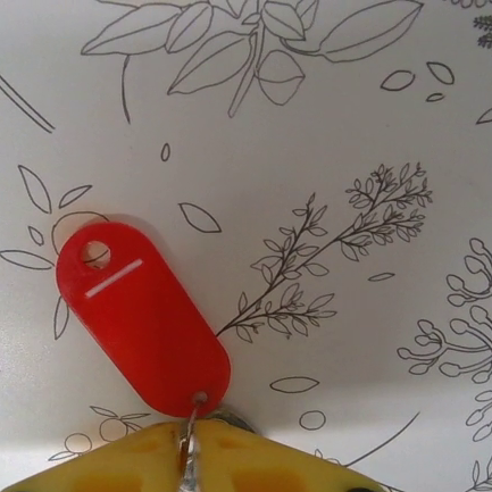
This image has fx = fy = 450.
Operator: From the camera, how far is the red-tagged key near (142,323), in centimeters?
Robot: 9.5 cm
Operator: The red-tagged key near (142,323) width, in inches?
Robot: 0.9 in
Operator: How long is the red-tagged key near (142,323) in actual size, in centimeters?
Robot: 5.1 cm
